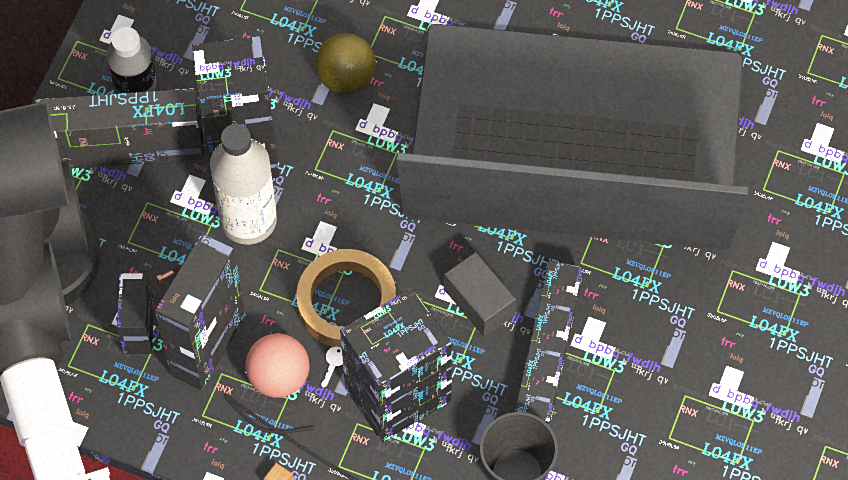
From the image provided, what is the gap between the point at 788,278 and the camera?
290.2 cm

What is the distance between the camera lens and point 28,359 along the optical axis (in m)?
2.615

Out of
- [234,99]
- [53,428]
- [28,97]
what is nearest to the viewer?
[53,428]

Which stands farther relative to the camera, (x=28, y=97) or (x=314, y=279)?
(x=28, y=97)

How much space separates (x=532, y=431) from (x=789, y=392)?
0.931 ft

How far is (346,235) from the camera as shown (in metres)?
2.926

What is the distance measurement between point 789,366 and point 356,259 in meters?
0.472

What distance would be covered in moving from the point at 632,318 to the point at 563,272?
0.093 meters

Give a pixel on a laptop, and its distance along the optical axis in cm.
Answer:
[576,129], 296.5 cm

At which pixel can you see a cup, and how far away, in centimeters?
(518, 447), 281.2 centimeters

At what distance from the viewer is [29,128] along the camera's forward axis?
2.507 m

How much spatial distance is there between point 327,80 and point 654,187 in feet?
1.426

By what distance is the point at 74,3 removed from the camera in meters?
3.550

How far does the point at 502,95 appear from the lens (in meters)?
2.983

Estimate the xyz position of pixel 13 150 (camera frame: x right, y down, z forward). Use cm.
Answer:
(-37.9, -8.3, 249.9)

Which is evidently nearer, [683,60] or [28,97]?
[683,60]

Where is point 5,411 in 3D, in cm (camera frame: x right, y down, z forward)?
(-43.9, 18.0, 284.4)

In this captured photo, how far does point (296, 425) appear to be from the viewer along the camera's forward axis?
2835 millimetres

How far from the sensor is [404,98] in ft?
9.829
